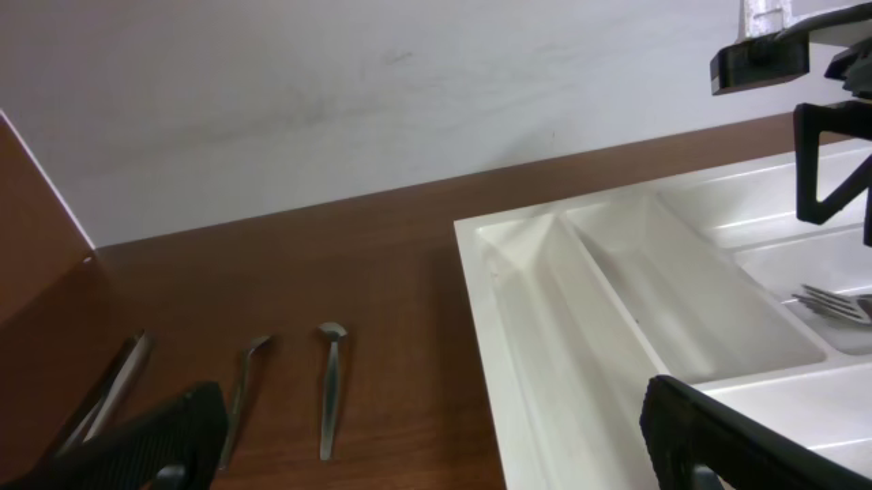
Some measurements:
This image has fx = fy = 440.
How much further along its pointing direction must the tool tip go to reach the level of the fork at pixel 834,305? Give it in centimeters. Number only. 18.5
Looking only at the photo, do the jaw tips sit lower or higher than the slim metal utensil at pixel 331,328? Lower.
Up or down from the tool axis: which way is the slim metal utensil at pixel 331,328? down
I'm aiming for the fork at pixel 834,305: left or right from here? right
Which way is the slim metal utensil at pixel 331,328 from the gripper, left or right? left
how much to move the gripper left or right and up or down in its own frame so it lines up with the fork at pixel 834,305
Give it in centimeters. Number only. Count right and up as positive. 27.6, -9.9
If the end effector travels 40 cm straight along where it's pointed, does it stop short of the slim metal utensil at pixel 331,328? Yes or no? No.
